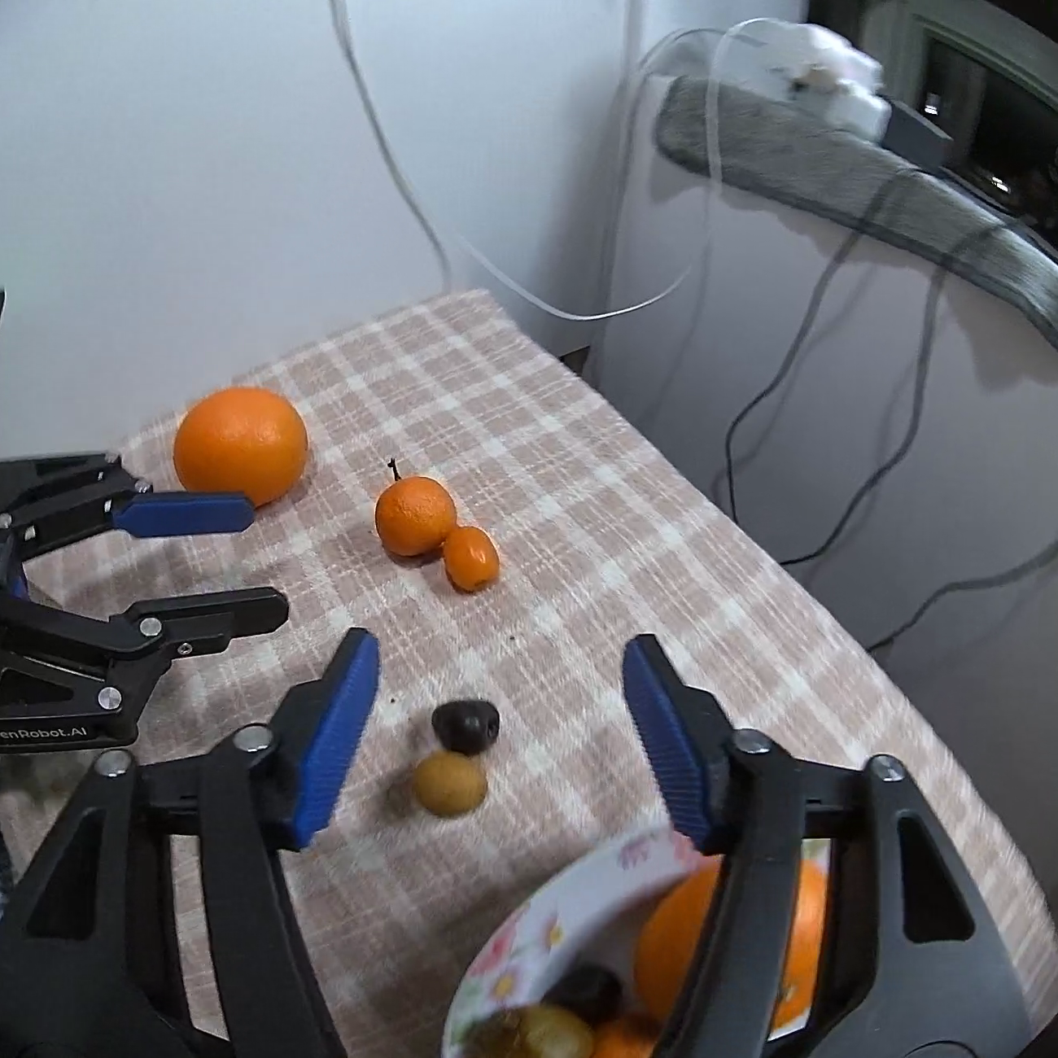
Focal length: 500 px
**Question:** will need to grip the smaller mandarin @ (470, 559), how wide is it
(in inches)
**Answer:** I'd say 1.0 inches.

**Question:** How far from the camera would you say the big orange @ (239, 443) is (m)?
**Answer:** Roughly 0.215 meters.

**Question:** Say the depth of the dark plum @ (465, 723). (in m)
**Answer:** Estimated at 0.169 meters.

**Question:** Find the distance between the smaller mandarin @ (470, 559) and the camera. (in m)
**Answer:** Close to 0.214 meters.

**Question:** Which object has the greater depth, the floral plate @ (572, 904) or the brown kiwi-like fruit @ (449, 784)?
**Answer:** The brown kiwi-like fruit, I'd say.

